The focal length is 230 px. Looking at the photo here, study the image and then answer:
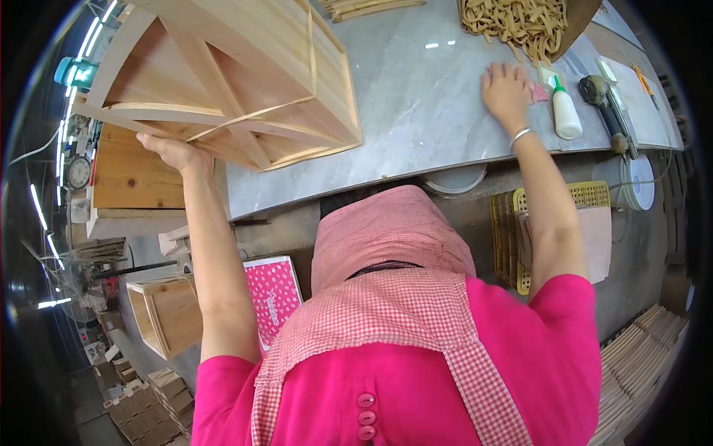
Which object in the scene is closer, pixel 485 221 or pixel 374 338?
pixel 374 338

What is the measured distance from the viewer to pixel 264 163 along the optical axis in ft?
1.475

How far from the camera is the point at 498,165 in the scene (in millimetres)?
862

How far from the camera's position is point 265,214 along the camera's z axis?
1.302m

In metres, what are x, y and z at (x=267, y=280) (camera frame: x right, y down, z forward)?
(-0.331, 0.208, 0.836)

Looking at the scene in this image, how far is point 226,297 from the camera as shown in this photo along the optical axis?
0.275m

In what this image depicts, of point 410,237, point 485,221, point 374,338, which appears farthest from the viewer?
point 485,221

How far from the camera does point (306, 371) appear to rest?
18.2 cm

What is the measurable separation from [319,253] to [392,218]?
204 millimetres

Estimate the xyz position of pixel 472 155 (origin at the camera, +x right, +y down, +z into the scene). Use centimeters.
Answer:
(22.3, -13.3, 37.1)

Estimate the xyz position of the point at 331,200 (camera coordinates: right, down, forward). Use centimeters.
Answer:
(-5.7, -7.5, 63.6)

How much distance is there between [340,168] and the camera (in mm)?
444

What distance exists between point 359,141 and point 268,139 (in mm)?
167

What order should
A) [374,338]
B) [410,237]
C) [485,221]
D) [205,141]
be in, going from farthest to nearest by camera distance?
[485,221] > [410,237] > [205,141] > [374,338]

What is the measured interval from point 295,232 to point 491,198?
1027mm

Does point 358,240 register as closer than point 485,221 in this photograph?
Yes

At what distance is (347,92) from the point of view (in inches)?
15.57

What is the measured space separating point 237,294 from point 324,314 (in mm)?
150

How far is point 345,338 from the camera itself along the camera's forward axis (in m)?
0.180

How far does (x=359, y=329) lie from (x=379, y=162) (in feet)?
1.060

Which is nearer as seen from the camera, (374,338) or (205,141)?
(374,338)

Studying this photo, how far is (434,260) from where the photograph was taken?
41.4cm

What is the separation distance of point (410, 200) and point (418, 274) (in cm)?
32.5
